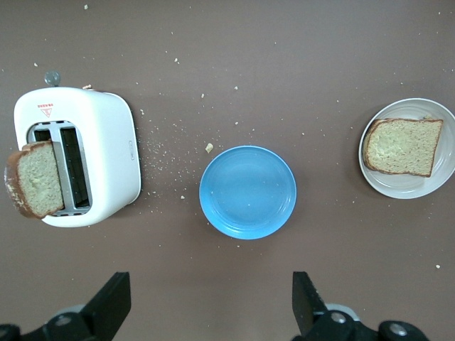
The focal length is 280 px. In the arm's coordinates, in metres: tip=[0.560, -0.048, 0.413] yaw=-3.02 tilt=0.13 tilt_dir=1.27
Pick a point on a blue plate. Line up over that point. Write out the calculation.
Blue plate: at (247, 188)
Going straight down, the gripper lands at: (235, 161)
Gap right in the image: about 0.022 m
Gap up in the image: about -0.057 m
Image right, in the arm's axes = (cos(yaw), sin(yaw)) = (cos(-3.02), sin(-3.02)) = (-0.993, -0.121)
Image up, in the arm's axes = (-sin(yaw), cos(yaw)) = (0.121, -0.993)
Move = gap right * image right + gap up * image up = 0.022 * (-0.993, -0.121) + (-0.057) * (0.121, -0.993) = (-0.029, 0.054) m
New position = tip + move = (0.560, -0.048) + (-0.029, 0.054) = (0.531, 0.006) m
Distance to move = sqrt((-0.029)^2 + 0.054^2) = 0.061 m
Lined up already (within 0.02 m)? 0.061 >= 0.02, so no
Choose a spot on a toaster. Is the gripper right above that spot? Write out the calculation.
Toaster: at (87, 124)
Going straight down, the gripper lands at: (235, 161)
Gap right in the image: about -0.217 m
Gap up in the image: about 0.086 m
Image right, in the arm's axes = (cos(yaw), sin(yaw)) = (cos(-3.02), sin(-3.02)) = (-0.993, -0.121)
Image up, in the arm's axes = (-sin(yaw), cos(yaw)) = (0.121, -0.993)
Move = gap right * image right + gap up * image up = -0.217 * (-0.993, -0.121) + 0.086 * (0.121, -0.993) = (0.226, -0.059) m
New position = tip + move = (0.560, -0.048) + (0.226, -0.059) = (0.786, -0.107) m
Distance to move = sqrt(0.226^2 + (-0.059)^2) = 0.234 m
Lined up (within 0.02 m)? 0.234 >= 0.02, so no
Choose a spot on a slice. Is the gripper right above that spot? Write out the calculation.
Slice: at (32, 180)
Going straight down, the gripper lands at: (235, 161)
Gap right in the image: about -0.278 m
Gap up in the image: about 0.012 m (measured parallel to the ground, though from here the point appears below the landing spot)
Image right, in the arm's axes = (cos(yaw), sin(yaw)) = (cos(-3.02), sin(-3.02)) = (-0.993, -0.121)
Image up, in the arm's axes = (-sin(yaw), cos(yaw)) = (0.121, -0.993)
Move = gap right * image right + gap up * image up = -0.278 * (-0.993, -0.121) + 0.012 * (0.121, -0.993) = (0.278, 0.022) m
New position = tip + move = (0.560, -0.048) + (0.278, 0.022) = (0.838, -0.026) m
Distance to move = sqrt(0.278^2 + 0.022^2) = 0.279 m
Lined up (within 0.02 m)? 0.279 >= 0.02, so no
